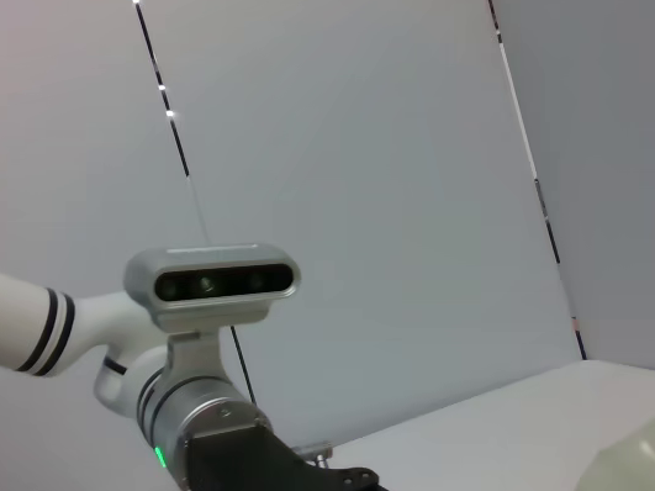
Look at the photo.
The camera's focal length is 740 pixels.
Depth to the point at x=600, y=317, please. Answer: 870 mm
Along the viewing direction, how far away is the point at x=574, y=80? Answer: 800 mm
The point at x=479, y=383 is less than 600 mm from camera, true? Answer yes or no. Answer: no
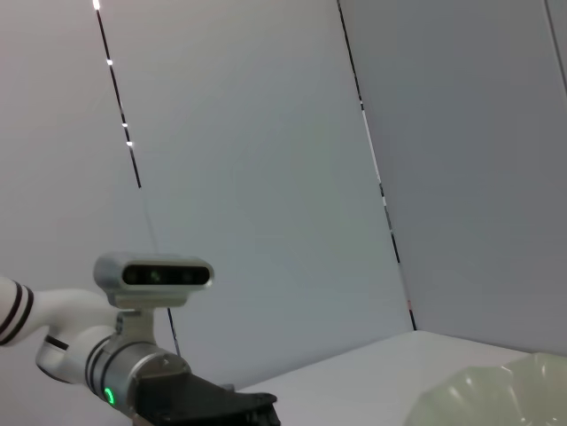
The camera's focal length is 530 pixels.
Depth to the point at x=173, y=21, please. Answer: 884 mm
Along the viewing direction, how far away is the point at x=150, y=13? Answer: 876 mm
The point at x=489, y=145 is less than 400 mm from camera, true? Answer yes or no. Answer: no
